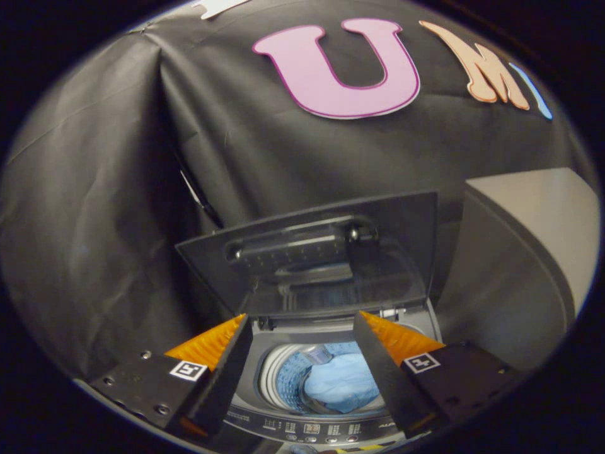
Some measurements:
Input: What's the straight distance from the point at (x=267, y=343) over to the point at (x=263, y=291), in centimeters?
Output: 13 centimeters
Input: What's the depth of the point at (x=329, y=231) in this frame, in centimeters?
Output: Roughly 23 centimeters from the viewpoint.
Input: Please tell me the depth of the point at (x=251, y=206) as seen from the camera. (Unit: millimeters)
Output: About 454 millimeters from the camera.
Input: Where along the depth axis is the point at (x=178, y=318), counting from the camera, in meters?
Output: The depth is 0.30 meters.
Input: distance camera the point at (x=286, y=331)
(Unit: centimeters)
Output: 32 centimeters or so.
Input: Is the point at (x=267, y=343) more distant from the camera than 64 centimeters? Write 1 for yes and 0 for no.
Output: 0
